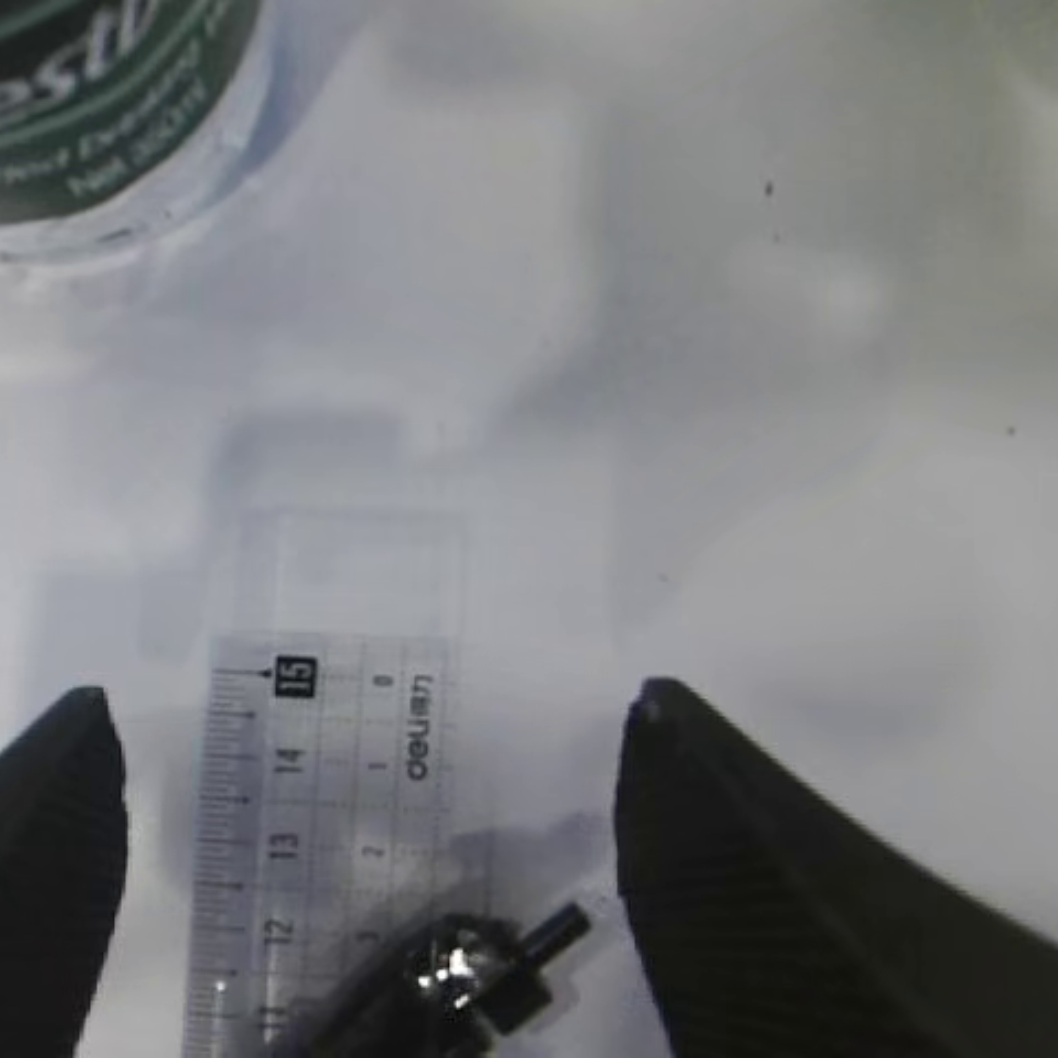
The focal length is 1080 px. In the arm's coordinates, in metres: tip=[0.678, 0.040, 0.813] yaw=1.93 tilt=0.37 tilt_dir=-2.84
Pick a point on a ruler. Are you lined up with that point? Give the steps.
Ruler: at (325, 849)
Going straight down, the gripper lands at: (360, 671)
Gap right in the image ≈ -0.004 m
Gap up in the image ≈ -0.023 m
Image right, in the arm's axes = (cos(yaw), sin(yaw)) = (cos(1.93), sin(1.93)) = (-0.352, 0.936)
Image up, in the arm's axes = (-sin(yaw), cos(yaw)) = (-0.936, -0.352)
Move = gap right · image right + gap up · image up = -0.004 · (-0.352, 0.936) + (-0.023) · (-0.936, -0.352) = (0.023, 0.004) m
New position = tip + move = (0.678, 0.040) + (0.023, 0.004) = (0.701, 0.044) m
Distance to move = √(0.023² + 0.004²) = 0.023 m
Lined up (within 0.02 m)? 0.023 ≥ 0.02, so no
